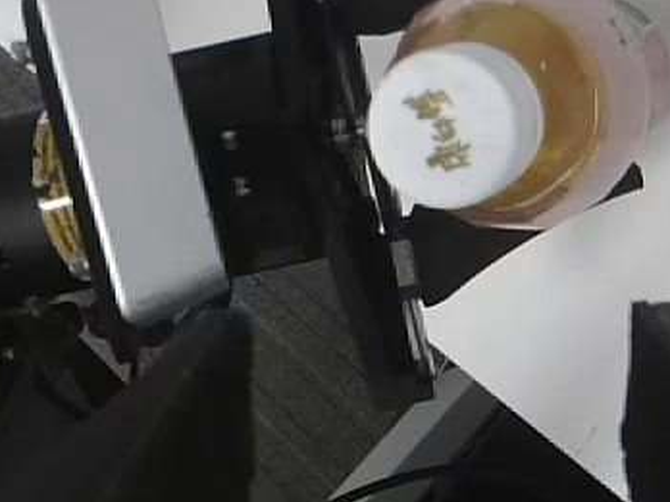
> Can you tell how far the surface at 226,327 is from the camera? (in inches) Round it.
Looks like 4in.
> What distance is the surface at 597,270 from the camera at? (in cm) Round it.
The surface at 597,270 sits about 38cm away.
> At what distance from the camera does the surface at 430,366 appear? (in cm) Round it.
It's 27cm away.
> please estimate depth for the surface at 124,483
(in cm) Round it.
The depth is 8cm.
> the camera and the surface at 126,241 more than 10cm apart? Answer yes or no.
yes
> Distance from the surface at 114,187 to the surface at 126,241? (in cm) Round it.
Roughly 1cm in a straight line.
